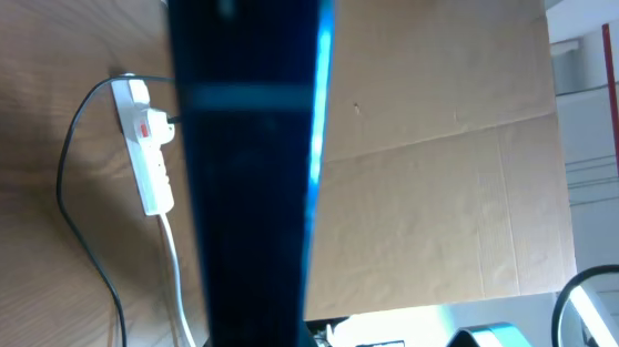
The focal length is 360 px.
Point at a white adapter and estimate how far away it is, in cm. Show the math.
Location: (149, 132)
Edges: (135, 80), (169, 210)
Size in the image = √((169 − 135)² + (210 − 80)²) = 134 px
Physical size ≈ 19.6 cm
Distance from the camera = focal length × physical size ÷ size in the image = 360 × 19.6 ÷ 134 = 52.7 cm
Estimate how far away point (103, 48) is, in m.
0.512
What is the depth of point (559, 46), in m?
2.703
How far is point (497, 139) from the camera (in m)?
0.804
